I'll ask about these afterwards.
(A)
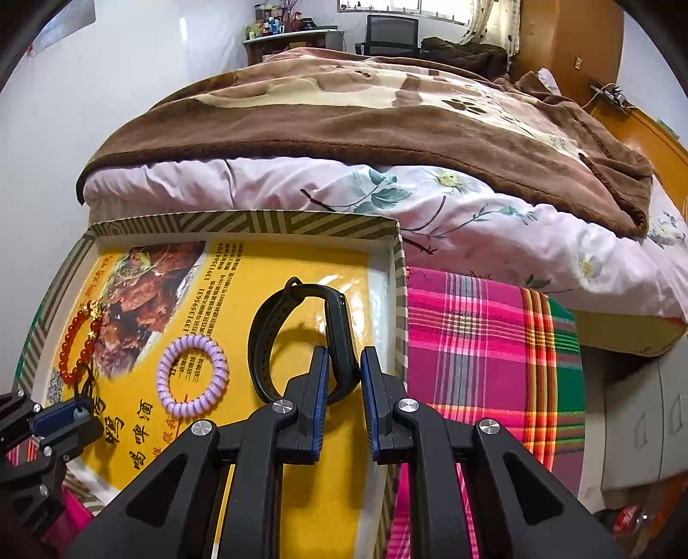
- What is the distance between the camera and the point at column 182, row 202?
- 0.382 m
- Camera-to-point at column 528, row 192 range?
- 0.344 m
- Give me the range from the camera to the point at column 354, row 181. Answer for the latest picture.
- 0.332 m
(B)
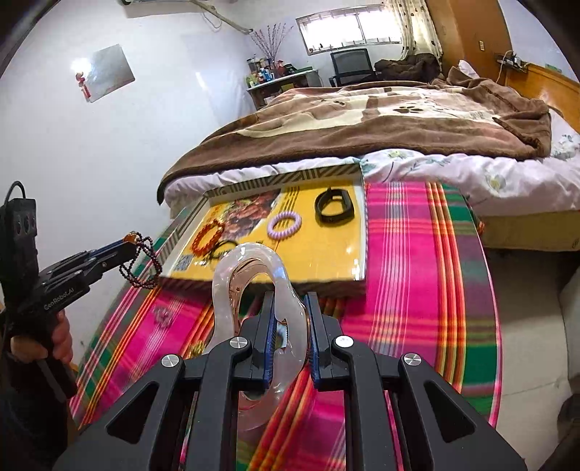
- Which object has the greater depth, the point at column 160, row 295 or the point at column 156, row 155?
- the point at column 156, row 155
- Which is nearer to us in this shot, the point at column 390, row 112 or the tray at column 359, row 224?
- the tray at column 359, row 224
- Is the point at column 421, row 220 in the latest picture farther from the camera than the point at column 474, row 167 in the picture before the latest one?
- nope
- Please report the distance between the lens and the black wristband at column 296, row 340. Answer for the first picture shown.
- 0.155 m
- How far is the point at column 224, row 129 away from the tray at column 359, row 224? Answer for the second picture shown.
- 0.942 m
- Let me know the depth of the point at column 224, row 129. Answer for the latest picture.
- 0.954 m
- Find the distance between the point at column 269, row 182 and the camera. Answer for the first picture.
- 0.345 m
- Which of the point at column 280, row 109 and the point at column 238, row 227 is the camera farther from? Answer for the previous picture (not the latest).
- the point at column 280, row 109
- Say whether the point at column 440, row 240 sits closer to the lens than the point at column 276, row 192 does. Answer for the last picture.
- yep
